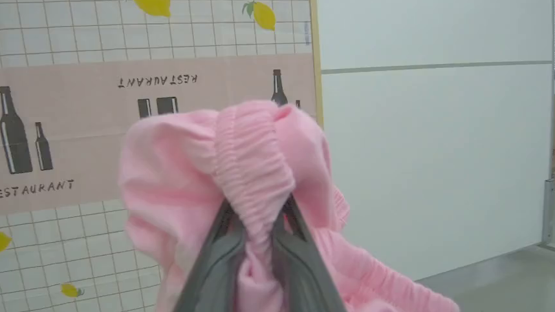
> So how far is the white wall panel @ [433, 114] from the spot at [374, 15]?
39.6 cm
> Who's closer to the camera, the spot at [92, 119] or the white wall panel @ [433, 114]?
the spot at [92, 119]
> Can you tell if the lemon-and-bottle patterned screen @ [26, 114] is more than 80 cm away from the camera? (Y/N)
N
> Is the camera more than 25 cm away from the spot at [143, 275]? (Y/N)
Y
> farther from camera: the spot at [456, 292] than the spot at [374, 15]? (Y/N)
Y
